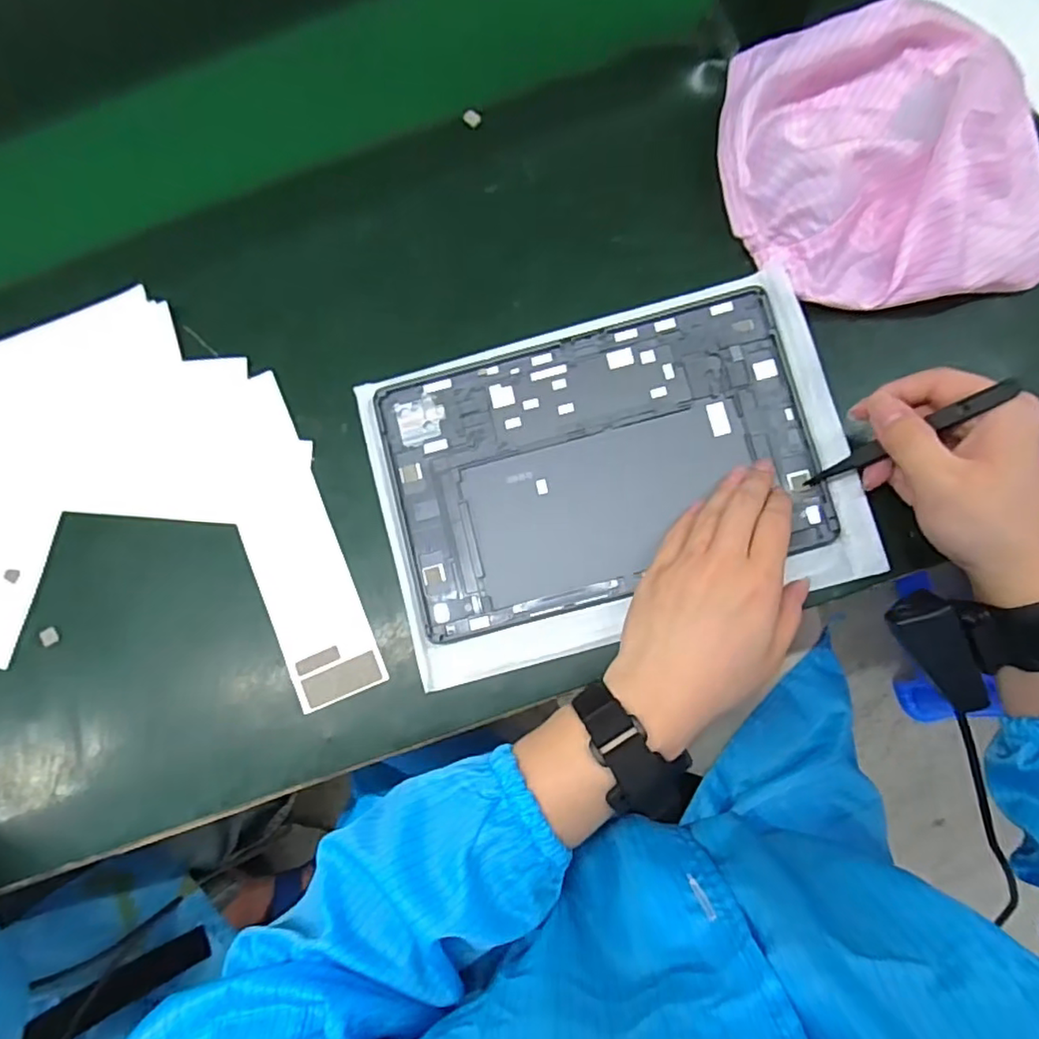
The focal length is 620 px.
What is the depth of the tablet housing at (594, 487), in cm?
38.5
